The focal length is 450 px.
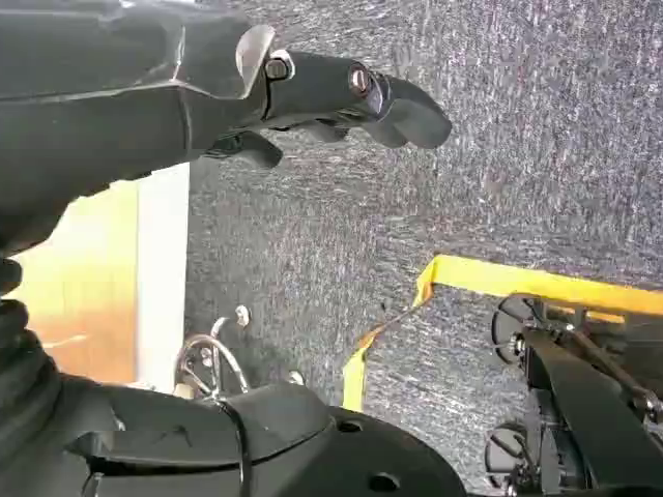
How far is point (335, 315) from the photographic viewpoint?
0.78m

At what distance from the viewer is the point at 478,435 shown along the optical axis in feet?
2.07

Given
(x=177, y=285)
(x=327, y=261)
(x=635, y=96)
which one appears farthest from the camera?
(x=177, y=285)

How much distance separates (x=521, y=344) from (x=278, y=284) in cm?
47.9

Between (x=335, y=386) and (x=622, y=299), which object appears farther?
(x=335, y=386)

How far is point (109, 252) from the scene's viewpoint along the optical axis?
99.9cm

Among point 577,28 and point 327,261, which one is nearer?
point 577,28

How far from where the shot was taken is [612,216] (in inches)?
20.19

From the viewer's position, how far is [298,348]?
842mm

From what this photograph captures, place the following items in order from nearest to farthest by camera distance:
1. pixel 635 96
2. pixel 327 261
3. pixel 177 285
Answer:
pixel 635 96 → pixel 327 261 → pixel 177 285

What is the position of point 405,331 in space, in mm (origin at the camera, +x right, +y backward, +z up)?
(114, -696, -129)

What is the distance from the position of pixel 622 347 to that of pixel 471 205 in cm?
24.4

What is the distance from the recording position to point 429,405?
0.68 m

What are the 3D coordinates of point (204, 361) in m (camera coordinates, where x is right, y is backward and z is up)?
(-0.289, -1.018, -0.259)

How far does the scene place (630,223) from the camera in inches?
19.76

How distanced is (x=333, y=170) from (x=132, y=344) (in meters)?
0.68

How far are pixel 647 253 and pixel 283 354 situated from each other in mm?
613

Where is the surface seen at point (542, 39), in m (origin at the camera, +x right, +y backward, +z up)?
(0.256, -0.549, 0.254)

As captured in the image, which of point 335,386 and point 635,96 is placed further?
point 335,386

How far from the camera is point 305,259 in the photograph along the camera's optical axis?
81.8cm

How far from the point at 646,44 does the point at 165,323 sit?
3.420 feet

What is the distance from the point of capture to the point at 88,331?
98.4 centimetres

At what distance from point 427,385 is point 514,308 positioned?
0.19 metres
